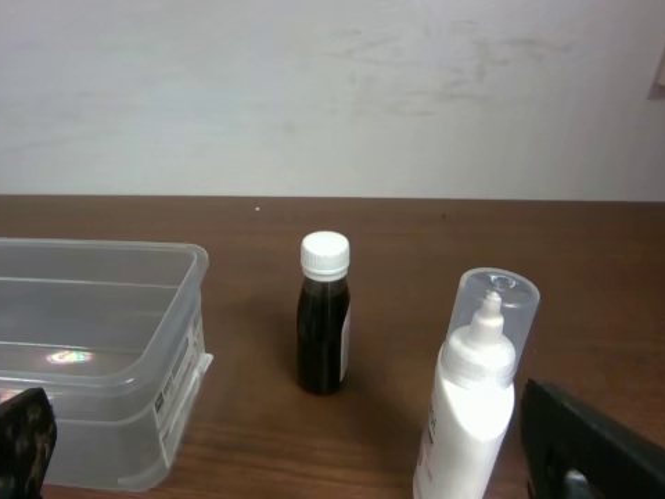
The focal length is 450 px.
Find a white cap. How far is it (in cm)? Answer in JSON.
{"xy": [326, 255], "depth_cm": 27.0}
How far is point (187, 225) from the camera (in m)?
0.571
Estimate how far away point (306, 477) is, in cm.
26.3
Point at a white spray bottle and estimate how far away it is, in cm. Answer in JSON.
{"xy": [474, 388], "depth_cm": 18.2}
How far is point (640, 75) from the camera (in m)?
0.507
